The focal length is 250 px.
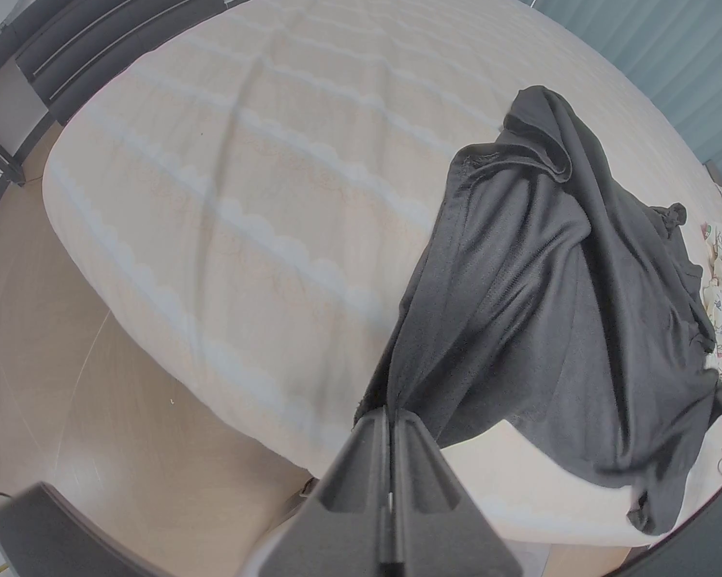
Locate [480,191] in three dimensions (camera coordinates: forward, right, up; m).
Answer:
(0.171, 0.090, 0.074)

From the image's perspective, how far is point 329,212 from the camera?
0.164 metres

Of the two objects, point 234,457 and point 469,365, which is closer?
point 469,365

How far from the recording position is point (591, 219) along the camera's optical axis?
0.166 metres

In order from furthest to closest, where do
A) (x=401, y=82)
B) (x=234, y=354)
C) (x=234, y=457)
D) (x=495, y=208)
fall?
(x=234, y=457) > (x=401, y=82) > (x=495, y=208) > (x=234, y=354)

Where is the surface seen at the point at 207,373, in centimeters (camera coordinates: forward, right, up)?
(14.0, -9.6, -5.2)

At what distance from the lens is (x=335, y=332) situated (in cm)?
14.5

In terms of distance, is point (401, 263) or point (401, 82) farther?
point (401, 82)

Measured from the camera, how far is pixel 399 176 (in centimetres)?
17.6

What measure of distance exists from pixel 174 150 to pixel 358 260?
18.3 cm

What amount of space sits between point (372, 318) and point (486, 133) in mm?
209

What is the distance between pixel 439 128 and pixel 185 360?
0.881 feet

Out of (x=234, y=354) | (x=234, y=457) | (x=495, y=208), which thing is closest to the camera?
(x=234, y=354)

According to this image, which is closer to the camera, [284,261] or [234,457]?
[284,261]

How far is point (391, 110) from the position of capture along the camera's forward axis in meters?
0.195

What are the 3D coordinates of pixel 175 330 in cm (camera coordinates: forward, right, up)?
(14.2, -12.0, -2.7)

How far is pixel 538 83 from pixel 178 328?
1.686 feet

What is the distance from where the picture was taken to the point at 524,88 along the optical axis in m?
0.237

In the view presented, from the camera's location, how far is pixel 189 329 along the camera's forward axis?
0.141 m

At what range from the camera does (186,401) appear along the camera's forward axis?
498 mm

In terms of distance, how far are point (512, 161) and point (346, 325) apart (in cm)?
18.7

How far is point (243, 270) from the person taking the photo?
150mm

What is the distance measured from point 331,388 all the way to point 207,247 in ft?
0.389
